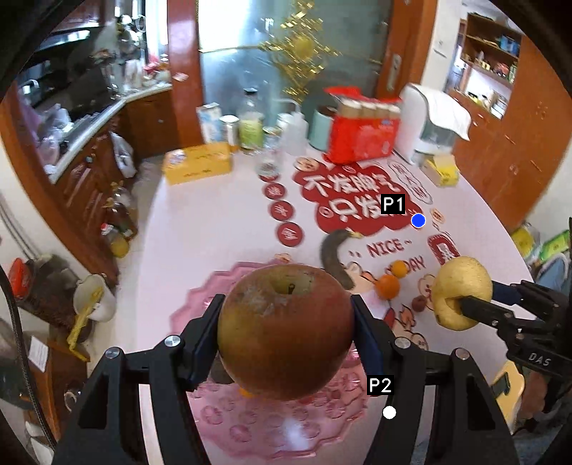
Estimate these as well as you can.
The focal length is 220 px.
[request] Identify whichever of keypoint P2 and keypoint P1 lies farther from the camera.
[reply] Keypoint P1.
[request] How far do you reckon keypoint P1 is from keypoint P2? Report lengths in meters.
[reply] 0.568 metres.
